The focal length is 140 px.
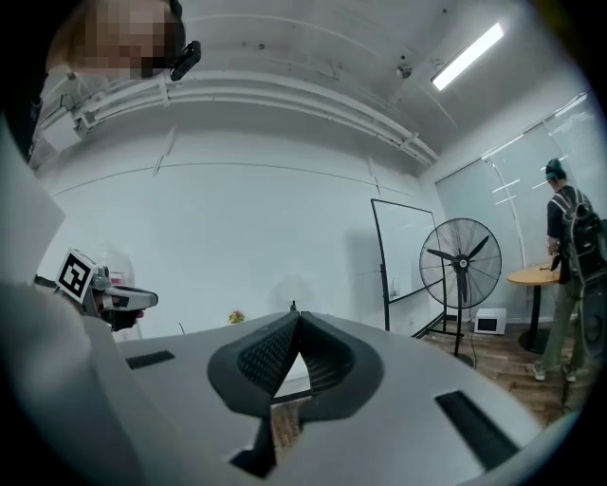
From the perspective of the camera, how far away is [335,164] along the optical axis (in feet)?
5.370

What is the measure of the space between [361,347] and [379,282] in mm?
1620

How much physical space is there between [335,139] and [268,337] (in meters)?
2.353

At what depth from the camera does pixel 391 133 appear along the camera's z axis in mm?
1558

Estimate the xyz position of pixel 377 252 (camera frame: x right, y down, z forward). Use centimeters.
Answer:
(81.4, 12.9, 149.8)

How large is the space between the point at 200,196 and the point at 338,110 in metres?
1.693

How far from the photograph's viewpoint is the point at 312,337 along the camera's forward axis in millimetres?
92

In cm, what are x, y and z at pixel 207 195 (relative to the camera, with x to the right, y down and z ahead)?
(-83.8, -40.2, 107.8)

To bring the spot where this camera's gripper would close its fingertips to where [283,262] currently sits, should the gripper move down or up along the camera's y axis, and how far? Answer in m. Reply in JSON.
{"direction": "down", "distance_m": 0.119}

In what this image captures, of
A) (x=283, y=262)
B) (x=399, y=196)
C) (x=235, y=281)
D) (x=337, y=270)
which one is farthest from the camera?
(x=399, y=196)

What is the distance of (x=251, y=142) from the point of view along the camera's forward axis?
134.7 cm

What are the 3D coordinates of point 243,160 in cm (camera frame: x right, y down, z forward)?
(-60.5, -80.3, 126.3)

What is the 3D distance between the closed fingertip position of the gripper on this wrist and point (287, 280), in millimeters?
934

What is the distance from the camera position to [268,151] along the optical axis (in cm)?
138.4

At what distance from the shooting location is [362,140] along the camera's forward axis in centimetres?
202.7

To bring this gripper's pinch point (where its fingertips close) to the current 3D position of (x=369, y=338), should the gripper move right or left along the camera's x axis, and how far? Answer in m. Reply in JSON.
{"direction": "right", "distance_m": 0.044}

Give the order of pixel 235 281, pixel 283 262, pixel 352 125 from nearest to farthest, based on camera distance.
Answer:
pixel 235 281 → pixel 283 262 → pixel 352 125

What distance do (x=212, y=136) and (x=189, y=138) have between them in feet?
0.911

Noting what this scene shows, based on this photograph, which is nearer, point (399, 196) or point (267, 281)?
point (267, 281)

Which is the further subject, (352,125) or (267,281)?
(352,125)

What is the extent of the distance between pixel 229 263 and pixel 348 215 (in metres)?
1.233

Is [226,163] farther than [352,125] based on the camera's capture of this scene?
No

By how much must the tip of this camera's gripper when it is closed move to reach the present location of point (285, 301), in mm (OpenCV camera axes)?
(-136, 423, 979)

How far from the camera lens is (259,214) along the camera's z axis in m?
1.189

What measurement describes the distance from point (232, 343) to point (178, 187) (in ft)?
5.026

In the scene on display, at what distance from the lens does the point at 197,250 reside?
0.961 m

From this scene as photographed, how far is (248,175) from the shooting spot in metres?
1.241
